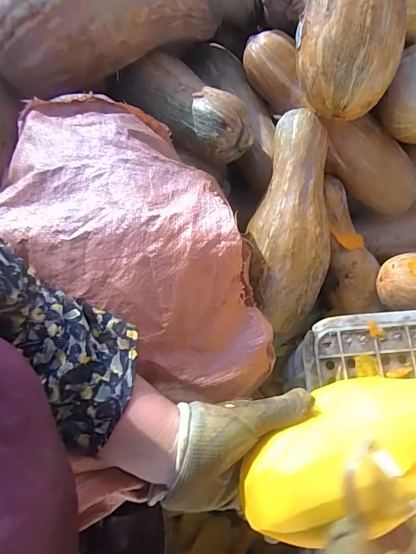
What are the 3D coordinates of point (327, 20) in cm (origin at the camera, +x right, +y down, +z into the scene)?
(16.7, -35.6, 45.4)

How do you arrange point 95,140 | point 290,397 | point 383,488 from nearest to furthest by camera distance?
point 383,488, point 290,397, point 95,140

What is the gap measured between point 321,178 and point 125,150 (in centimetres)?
28.9

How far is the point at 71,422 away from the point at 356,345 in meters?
0.30

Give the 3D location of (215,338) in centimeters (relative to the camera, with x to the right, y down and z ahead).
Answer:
(1.2, 6.1, 37.1)

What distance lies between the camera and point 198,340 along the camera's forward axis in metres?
0.36

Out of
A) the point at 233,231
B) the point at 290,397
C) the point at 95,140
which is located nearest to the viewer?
the point at 290,397

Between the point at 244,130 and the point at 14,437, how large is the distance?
467mm

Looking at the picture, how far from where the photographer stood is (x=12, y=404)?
21.7cm

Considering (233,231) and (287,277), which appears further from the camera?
(287,277)

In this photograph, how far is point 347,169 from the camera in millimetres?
594

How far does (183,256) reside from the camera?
0.34 metres

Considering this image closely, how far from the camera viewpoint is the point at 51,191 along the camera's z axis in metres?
0.37

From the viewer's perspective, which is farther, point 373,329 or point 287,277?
point 287,277

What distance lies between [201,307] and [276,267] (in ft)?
0.62

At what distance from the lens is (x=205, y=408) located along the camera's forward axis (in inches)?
11.87

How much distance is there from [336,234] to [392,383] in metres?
0.33

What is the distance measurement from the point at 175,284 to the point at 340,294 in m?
0.37

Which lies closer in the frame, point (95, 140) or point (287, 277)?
point (95, 140)

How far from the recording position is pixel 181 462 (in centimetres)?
27.9

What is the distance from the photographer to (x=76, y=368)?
11.50 inches

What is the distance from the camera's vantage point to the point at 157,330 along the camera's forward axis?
0.34 m

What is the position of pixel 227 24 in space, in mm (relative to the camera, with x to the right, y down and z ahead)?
(48, -542, 742)
